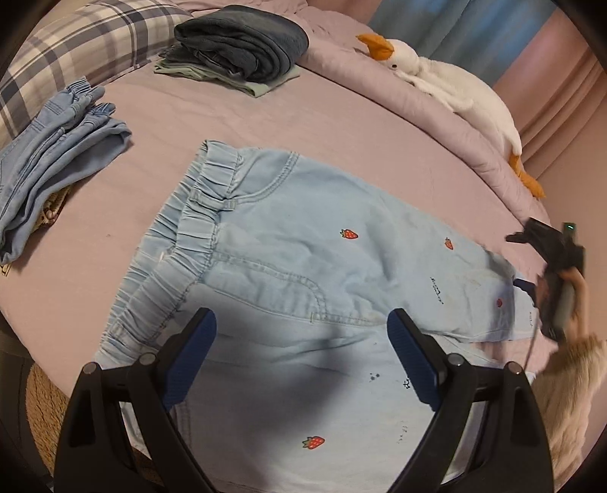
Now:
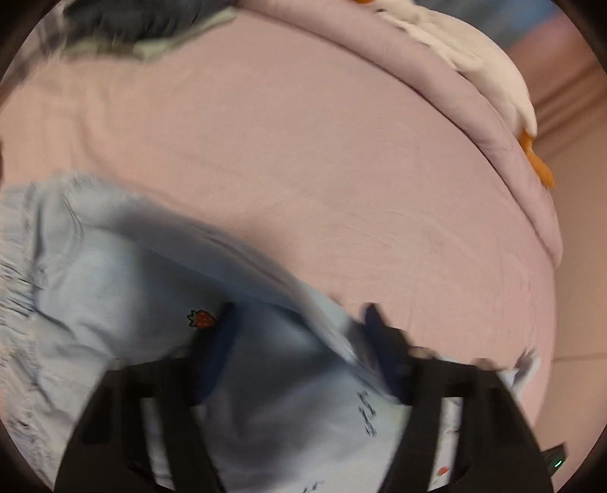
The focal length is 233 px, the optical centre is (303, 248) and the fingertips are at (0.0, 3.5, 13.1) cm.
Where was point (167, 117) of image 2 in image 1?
[293, 138]
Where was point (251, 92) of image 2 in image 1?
[336, 133]
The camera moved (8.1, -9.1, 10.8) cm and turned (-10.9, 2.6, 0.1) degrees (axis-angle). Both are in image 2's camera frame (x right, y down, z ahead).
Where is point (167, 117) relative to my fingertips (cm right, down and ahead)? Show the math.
Same point in image 1: (293, 138)
Lens distortion: too large to triangulate
Estimated depth: about 13.9 cm
Right of the camera: about -10.7 cm
Down from the camera: about -10.3 cm
From the fingertips = (right, down, depth) - fingertips = (-10.7, -10.3, 13.9) - (0.0, 3.5, 13.1) = (-10.7, -13.8, 0.8) cm
Is that point where the fingertips would close? no
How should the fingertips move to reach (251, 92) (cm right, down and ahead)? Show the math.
Same point in image 1: (336, 133)
Lens distortion: too large to triangulate
Estimated depth: about 17.4 cm
Right of the camera: about -4.7 cm
Down from the camera: about -14.2 cm
From the fingertips = (right, down, depth) - fingertips = (-4.7, -14.2, 17.4) - (0.0, 3.5, 13.1) = (-4.7, -17.7, 4.3) cm
Is that point where the fingertips would close? no
